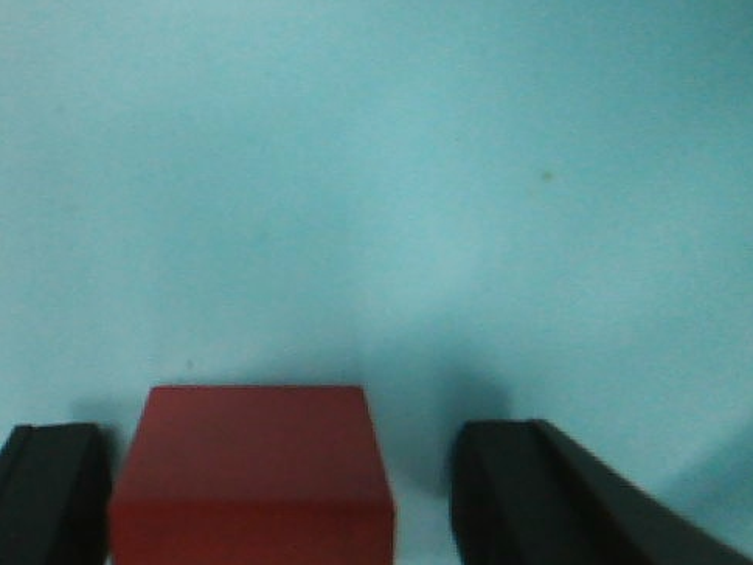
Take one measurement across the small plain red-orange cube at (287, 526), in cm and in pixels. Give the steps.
Actual size ≈ 3.5 cm
Edge pixels: (111, 526), (395, 526)
Size in pixels = 395 - 111 = 284 px
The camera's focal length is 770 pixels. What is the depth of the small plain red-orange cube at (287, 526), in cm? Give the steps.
Distance from the camera = focal length · actual size / size in pixels = 770 · 3.5 / 284 = 9.5 cm
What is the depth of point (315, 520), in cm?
9.7
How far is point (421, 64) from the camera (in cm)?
12.0
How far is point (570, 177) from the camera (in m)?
0.12
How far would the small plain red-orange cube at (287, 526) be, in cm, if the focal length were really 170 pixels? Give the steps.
Distance from the camera = focal length · actual size / size in pixels = 170 · 3.5 / 284 = 2.1 cm
